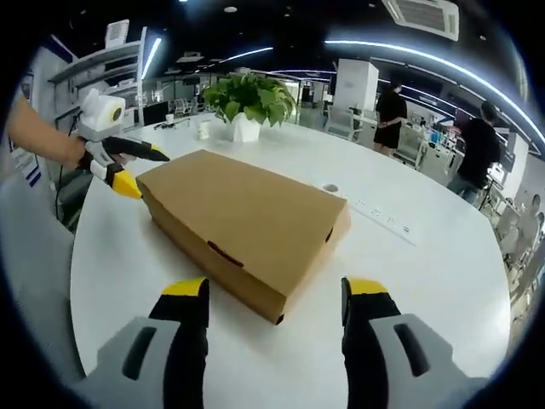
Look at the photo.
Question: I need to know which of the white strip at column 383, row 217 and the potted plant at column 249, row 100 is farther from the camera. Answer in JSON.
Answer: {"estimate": "potted plant"}

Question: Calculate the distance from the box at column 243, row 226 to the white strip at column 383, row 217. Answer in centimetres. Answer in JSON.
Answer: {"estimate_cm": 32.5}

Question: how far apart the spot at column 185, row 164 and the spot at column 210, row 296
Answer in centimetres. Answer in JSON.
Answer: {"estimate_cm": 21.3}

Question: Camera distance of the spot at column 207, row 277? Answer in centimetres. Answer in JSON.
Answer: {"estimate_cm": 21.0}

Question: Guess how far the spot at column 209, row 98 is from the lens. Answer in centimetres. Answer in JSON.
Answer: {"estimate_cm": 59.1}

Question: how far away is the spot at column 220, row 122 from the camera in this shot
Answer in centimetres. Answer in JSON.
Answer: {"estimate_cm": 114.3}

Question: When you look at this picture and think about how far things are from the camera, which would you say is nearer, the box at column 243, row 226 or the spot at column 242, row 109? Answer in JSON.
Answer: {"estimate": "box at column 243, row 226"}

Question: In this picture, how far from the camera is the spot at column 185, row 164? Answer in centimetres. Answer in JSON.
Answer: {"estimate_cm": 27.6}

